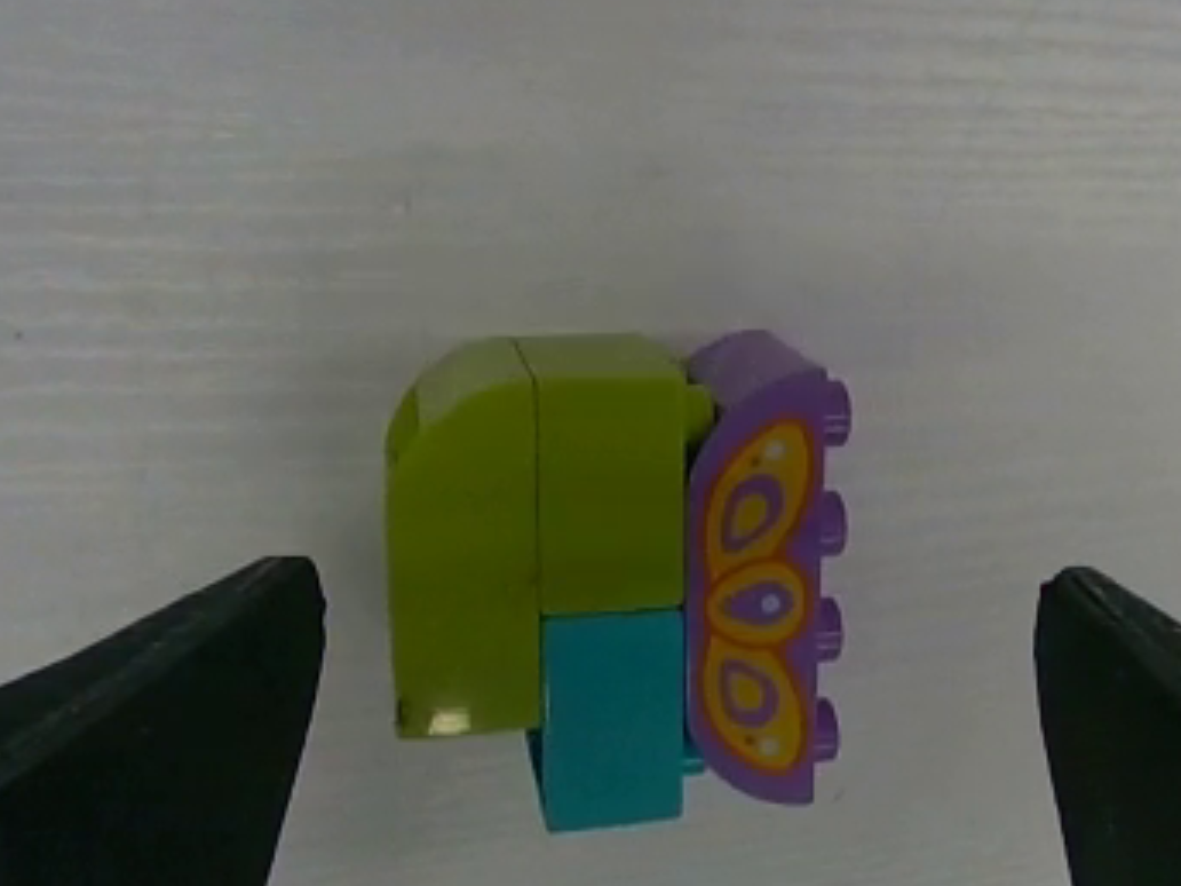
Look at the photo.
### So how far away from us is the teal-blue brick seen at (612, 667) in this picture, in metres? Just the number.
0.177

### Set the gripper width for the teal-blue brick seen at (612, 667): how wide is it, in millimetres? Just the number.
18

